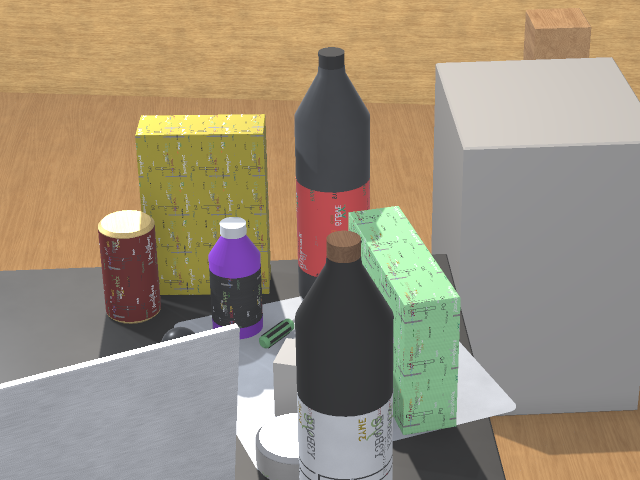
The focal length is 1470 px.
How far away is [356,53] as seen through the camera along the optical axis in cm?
464.2

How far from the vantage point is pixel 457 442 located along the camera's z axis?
153.4 cm

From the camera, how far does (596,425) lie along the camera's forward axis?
315.1 cm

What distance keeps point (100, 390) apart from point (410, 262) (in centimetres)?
39.6

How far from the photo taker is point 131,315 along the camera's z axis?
1.742m

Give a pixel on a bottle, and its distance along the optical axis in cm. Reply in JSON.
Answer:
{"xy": [329, 162], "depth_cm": 168.5}

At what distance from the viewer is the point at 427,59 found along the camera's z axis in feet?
15.174

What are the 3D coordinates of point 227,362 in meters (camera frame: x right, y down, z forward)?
(-0.085, 0.112, 1.347)

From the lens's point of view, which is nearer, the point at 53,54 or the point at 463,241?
the point at 463,241

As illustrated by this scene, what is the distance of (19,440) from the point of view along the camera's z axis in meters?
1.290

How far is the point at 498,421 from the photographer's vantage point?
10.399 ft

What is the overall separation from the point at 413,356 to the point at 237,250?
277mm

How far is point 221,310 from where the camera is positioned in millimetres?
1704

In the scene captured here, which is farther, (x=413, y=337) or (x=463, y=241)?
(x=463, y=241)

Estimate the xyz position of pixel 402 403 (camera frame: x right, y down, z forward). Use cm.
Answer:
(8.6, 17.0, 153.0)

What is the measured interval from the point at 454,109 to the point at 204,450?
5.742 feet

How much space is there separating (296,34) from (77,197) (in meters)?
0.938

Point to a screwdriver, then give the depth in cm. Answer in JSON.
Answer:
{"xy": [276, 333], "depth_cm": 170.1}

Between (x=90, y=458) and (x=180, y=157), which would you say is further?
(x=180, y=157)
